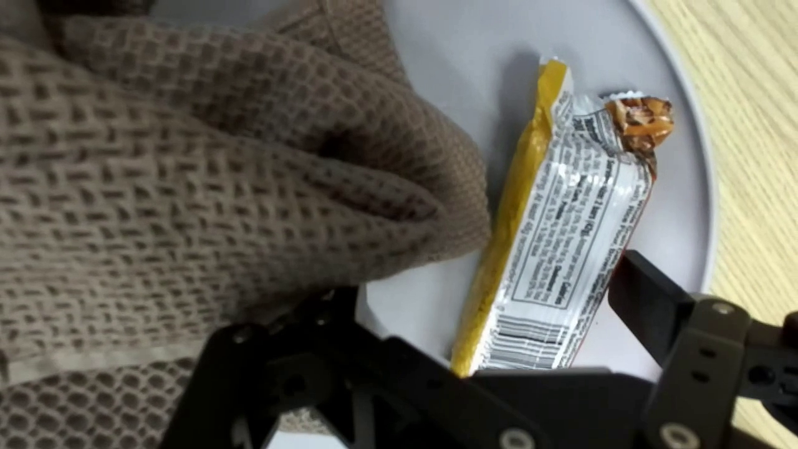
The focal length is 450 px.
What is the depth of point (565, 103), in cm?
13.7
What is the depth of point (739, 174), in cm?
17.0
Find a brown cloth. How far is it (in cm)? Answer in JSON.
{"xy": [237, 172], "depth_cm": 10.4}
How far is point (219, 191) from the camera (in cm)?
10.3
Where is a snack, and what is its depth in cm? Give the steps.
Location: (583, 169)
Edge pixels: (497, 214), (621, 253)
Size in the image = √((621 - 497)² + (253 - 214)²) = 130 px
Physical size ≈ 4.0 cm
Depth = focal length × physical size / size in the image = 450 × 4.0 / 130 = 13.8 cm
